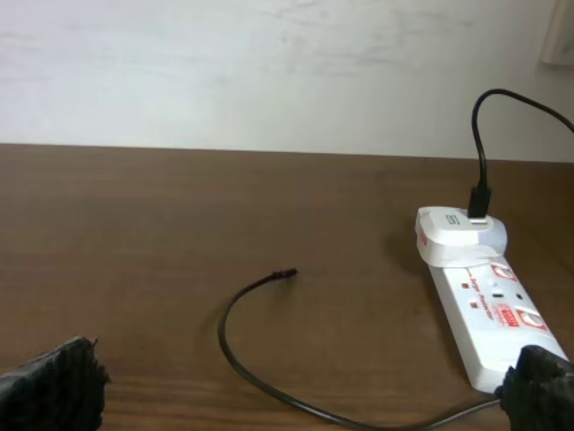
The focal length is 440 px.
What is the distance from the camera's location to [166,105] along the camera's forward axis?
23.35 inches

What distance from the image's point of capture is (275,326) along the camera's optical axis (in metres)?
0.336

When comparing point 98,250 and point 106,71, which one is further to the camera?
point 106,71

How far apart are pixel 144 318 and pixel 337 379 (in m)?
0.155

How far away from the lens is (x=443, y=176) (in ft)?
1.854

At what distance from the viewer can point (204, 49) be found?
55.4 centimetres

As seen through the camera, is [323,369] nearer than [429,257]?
Yes

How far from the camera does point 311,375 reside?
29.9 centimetres

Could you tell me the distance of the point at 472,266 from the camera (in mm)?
353

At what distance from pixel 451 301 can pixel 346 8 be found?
14.83 inches

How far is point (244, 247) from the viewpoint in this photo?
0.425 meters

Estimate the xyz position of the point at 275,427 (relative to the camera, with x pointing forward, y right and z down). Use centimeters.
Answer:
(26.5, -0.6, 12.8)

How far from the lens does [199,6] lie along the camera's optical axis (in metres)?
0.528

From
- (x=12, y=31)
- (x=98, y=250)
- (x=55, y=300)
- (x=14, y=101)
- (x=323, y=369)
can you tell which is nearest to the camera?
(x=323, y=369)

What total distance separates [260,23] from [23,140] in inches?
14.71

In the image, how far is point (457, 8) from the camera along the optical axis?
1.697ft

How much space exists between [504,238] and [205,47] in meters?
0.418

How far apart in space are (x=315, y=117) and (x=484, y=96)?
0.227 m

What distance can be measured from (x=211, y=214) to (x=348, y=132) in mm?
240

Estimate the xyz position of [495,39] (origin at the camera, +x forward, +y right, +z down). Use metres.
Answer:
(0.533, 0.266, -0.224)

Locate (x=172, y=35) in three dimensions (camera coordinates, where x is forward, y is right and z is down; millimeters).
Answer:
(547, -143, -226)

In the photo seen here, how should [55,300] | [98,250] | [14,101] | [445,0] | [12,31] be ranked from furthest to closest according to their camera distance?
[14,101], [12,31], [445,0], [98,250], [55,300]
